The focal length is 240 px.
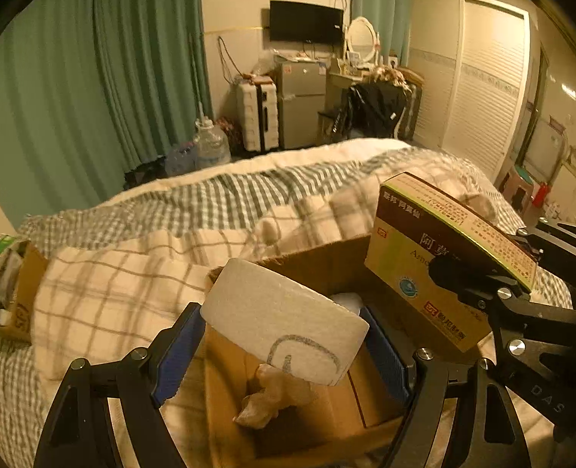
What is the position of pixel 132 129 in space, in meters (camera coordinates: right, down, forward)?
(-1.383, -0.955, 1.612)

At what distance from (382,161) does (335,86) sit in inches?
71.00

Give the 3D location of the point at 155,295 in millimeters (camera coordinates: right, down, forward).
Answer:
(-164, 74, 249)

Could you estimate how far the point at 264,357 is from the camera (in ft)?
0.222

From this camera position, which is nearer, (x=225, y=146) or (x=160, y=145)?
(x=225, y=146)

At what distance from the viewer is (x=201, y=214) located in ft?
1.194

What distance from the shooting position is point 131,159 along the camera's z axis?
5.652 feet

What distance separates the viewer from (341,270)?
9.90 inches

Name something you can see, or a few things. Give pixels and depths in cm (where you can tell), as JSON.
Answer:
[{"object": "tape roll", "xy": [287, 322], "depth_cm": 7.1}, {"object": "open cardboard box", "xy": [321, 410]}]

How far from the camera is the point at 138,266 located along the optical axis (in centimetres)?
27.1

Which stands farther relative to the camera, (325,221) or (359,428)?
(325,221)

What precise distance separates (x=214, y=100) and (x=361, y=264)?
2101 millimetres

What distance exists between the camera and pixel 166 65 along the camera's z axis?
1.398 metres

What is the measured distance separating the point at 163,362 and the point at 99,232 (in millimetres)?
405

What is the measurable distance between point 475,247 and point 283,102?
6.214ft

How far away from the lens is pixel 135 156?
1.761 metres

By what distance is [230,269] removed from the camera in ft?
0.302

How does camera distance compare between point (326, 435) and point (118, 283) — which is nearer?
point (326, 435)
